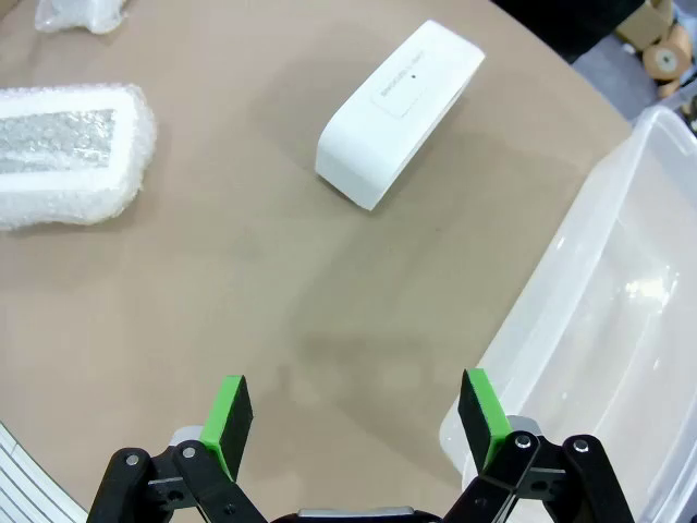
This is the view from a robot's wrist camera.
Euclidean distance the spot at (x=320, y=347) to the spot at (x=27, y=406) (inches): 9.3
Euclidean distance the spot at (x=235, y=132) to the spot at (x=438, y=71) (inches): 5.9
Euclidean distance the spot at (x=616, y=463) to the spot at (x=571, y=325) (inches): 5.5
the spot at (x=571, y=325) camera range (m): 0.293
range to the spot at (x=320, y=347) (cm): 26.2
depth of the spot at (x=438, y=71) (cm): 22.6
